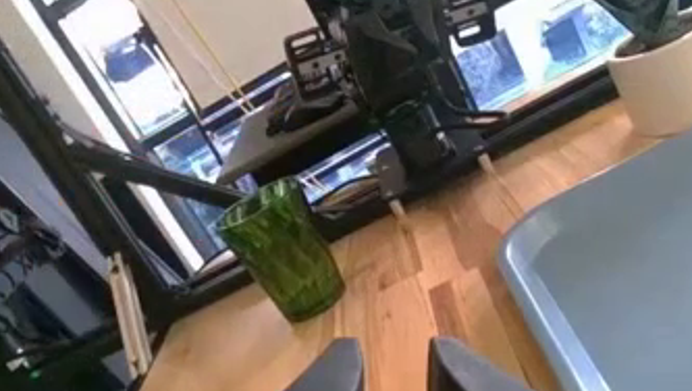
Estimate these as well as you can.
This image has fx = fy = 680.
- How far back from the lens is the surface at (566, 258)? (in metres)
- It's about 0.481 m away.
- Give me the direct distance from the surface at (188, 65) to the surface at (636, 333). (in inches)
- Close to 125.6 in.
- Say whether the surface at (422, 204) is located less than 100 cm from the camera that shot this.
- yes
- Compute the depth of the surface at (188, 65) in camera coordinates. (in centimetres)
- I'd estimate 334.2 cm.
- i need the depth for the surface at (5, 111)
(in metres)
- The surface at (5, 111) sits about 0.734 m away.
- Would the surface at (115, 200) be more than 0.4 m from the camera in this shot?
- yes
